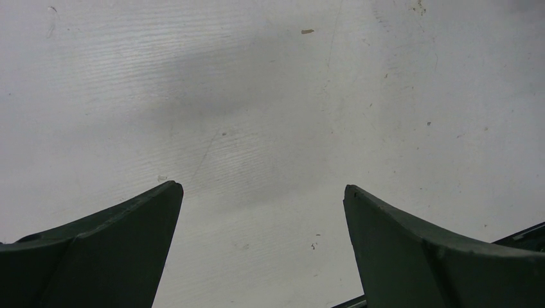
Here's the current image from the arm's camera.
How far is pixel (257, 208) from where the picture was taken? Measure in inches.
Approx. 12 in
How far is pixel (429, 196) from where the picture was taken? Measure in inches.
Approx. 14 in
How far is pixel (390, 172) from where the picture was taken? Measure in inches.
Approx. 13 in
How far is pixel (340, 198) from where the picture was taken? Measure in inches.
Approx. 13 in
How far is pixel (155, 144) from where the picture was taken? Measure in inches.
Approx. 10 in
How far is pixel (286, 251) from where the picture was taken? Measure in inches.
Approx. 13 in
